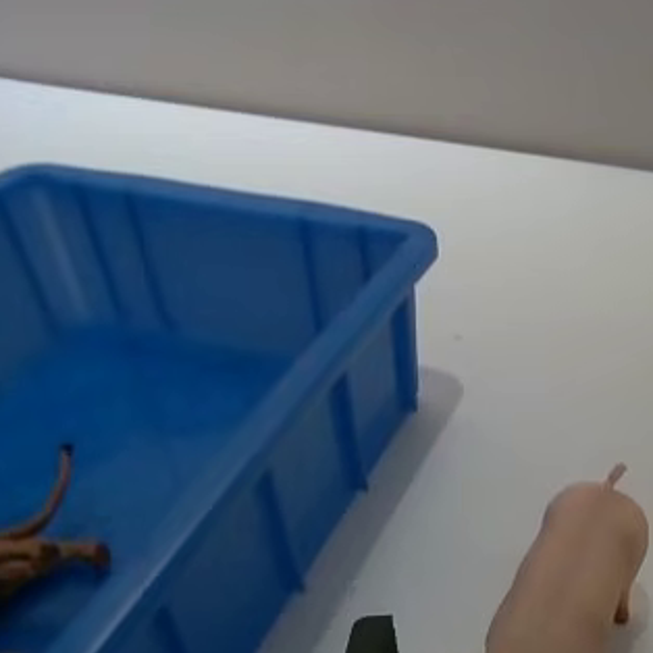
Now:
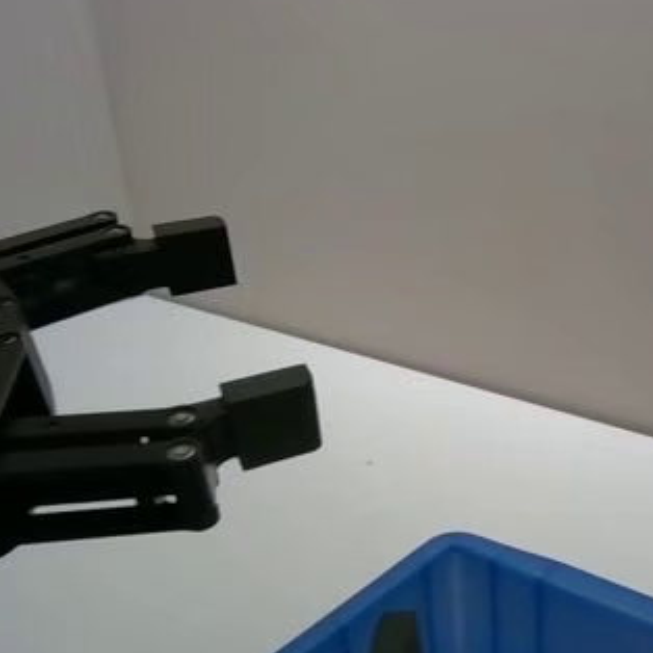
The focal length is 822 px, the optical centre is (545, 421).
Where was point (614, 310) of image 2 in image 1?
out of view
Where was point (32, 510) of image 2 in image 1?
out of view
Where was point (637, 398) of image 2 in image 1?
[276, 79]
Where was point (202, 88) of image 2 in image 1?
out of view
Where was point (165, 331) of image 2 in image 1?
out of view
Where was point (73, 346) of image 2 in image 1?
out of view
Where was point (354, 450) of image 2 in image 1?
out of view
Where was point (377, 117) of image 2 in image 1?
out of view
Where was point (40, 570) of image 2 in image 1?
out of view
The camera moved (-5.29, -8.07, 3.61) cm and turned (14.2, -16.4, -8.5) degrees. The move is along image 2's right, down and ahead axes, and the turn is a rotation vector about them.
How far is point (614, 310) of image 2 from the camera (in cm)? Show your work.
Match in image 1: out of view, so can't triangulate
Depth by eye ≈ 56.0 cm
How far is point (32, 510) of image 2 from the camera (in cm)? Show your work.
Match in image 1: out of view, so can't triangulate
Depth by eye ≈ 15.4 cm
